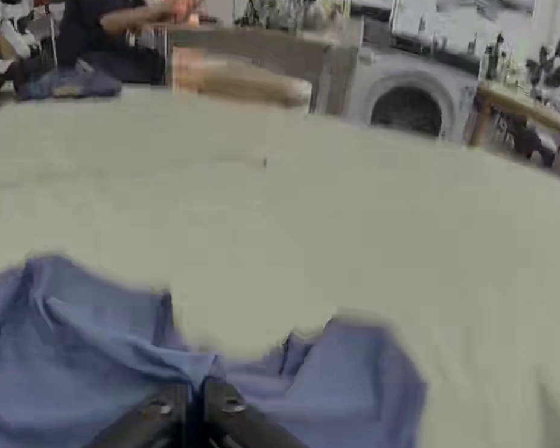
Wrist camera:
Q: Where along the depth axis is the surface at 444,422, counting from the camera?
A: Approx. 26.8 cm.
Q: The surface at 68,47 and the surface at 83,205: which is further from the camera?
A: The surface at 68,47.
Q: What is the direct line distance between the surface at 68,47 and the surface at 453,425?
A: Approx. 178.2 cm.
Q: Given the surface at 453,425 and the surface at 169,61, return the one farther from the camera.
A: The surface at 169,61.
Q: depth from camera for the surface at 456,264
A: Approx. 47.1 cm.
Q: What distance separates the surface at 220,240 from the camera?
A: Approx. 39.5 cm.
